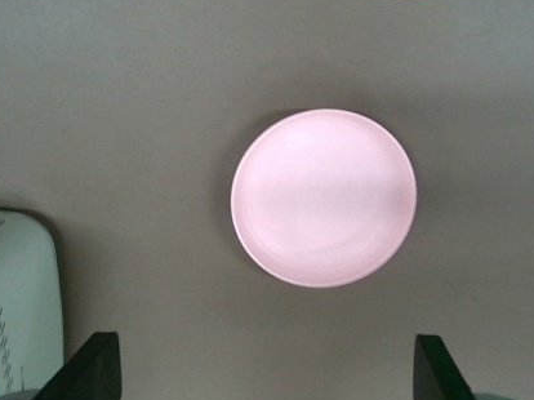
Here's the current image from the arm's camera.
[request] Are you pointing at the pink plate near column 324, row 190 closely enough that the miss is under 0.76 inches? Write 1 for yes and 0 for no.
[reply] 0
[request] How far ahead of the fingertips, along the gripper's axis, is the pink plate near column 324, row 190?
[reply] ~393 millimetres.
